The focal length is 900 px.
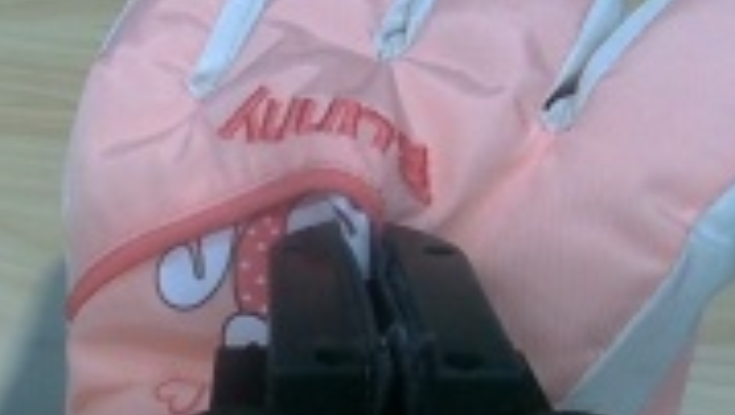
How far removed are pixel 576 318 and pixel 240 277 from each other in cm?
4.7

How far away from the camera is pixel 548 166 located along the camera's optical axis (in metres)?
0.128

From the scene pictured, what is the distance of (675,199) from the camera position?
4.60 inches

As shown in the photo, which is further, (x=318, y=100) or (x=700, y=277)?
(x=318, y=100)

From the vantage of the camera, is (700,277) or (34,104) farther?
(34,104)

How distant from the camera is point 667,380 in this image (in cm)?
12.6

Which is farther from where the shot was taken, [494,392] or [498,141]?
[498,141]

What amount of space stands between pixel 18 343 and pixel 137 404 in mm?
176

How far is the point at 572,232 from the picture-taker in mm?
121

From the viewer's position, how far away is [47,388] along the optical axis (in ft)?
0.896

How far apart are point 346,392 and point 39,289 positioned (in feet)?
0.806

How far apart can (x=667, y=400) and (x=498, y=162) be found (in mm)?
41

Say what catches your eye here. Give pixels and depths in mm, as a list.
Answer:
- padded pink winter glove [429, 121]: 138 mm

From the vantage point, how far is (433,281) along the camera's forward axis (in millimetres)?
95

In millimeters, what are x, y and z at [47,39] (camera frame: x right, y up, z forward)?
(-138, 72, 376)

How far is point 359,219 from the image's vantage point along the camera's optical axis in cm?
12.5

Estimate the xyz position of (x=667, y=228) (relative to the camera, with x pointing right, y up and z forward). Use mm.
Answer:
(37, -3, 116)

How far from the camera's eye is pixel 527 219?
12.6 centimetres
